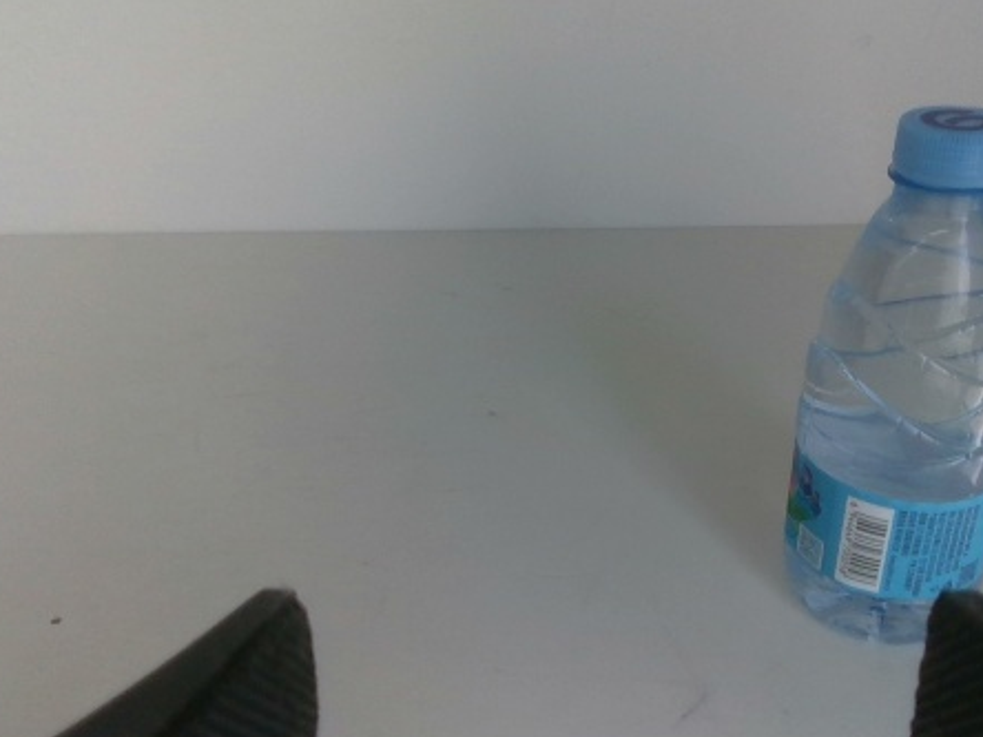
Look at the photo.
In the end effector's own frame, reaching the blue cap takes a move of 3.5 in to the right, 1.8 in up and 6.1 in forward.
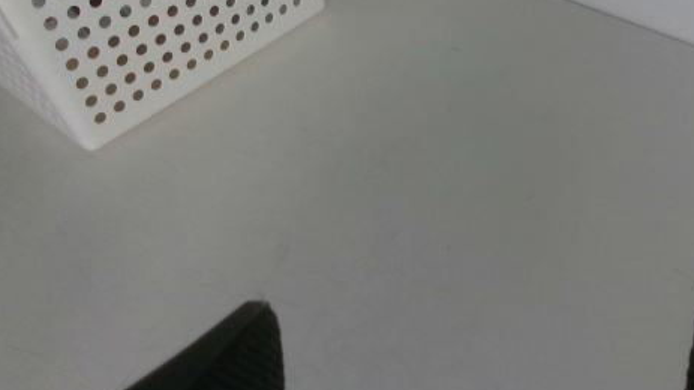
In the end effector's own frame, reaching the basket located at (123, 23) takes a move of 9.0 in to the left, 0.2 in up and 14.3 in forward.
